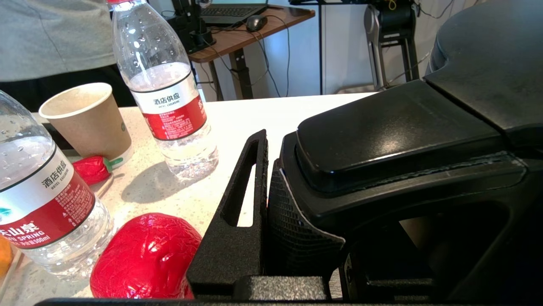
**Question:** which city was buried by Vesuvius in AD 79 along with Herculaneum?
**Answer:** Pompeii was buried in that eruption.

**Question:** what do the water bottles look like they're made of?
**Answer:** clear plastic

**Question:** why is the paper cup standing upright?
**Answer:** It isn't, it's tipped over.

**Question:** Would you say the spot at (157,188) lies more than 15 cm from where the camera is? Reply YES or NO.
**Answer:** YES.

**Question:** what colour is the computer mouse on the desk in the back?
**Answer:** The mouse is black.

